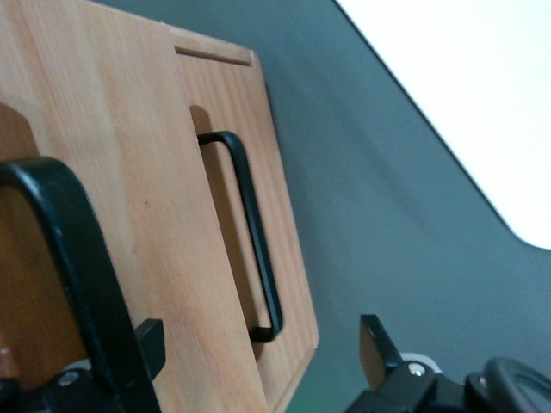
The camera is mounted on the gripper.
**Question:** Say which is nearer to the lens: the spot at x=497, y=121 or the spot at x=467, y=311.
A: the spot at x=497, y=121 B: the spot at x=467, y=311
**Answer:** A

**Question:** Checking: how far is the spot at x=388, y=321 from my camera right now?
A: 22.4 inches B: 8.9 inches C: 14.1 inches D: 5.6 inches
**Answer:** C

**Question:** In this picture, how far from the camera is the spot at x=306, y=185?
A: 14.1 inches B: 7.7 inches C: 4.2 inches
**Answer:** A

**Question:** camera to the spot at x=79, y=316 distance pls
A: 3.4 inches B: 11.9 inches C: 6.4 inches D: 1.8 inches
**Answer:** A

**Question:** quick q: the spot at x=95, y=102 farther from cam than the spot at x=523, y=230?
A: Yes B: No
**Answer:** B

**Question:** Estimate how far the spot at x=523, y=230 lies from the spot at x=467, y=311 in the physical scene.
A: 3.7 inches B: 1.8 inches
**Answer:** A

